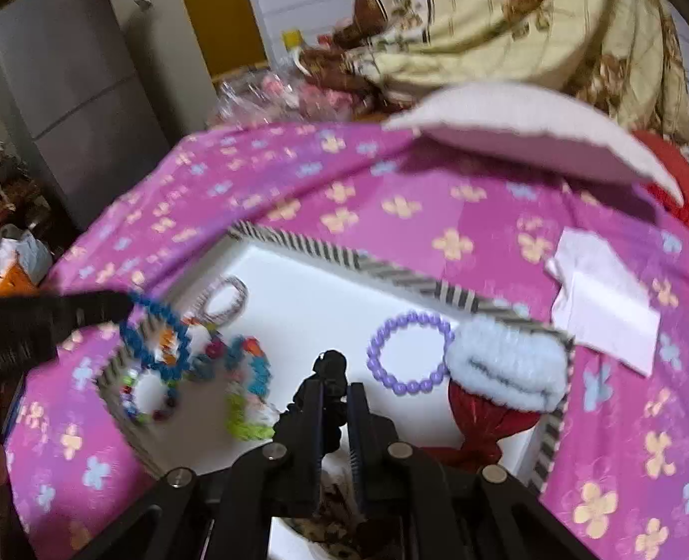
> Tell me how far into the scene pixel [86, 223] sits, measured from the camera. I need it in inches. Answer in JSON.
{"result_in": 35.6}
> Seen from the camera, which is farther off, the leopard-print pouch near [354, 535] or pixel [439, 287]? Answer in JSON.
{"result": "pixel [439, 287]"}
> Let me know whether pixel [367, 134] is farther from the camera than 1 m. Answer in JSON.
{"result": false}
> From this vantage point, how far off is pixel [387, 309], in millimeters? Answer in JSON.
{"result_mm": 250}
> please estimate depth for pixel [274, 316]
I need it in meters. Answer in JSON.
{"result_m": 0.264}
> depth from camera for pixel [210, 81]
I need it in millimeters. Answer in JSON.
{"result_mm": 1160}
